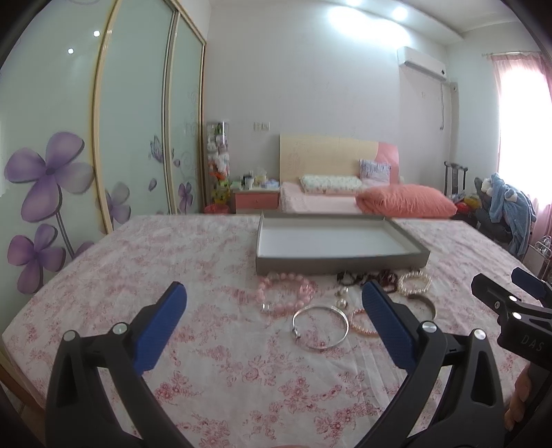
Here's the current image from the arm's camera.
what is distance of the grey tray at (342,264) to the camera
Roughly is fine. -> about 32 cm
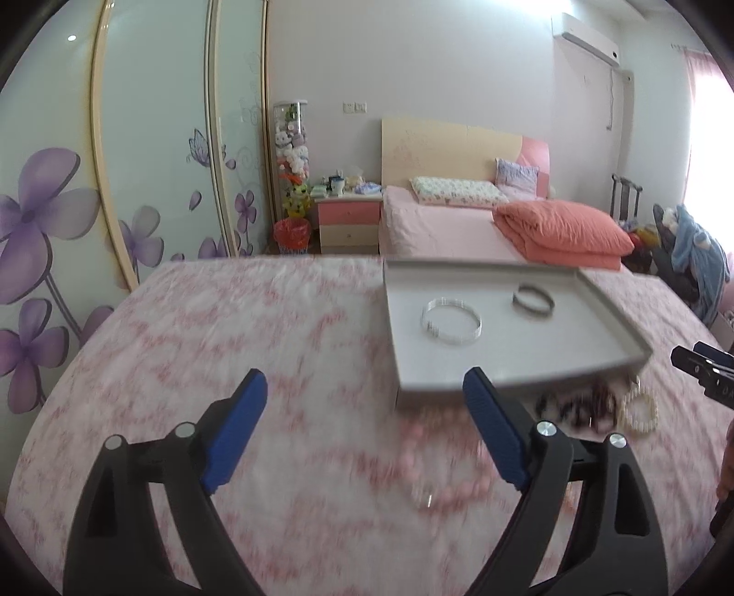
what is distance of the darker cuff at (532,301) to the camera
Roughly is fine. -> about 34 cm
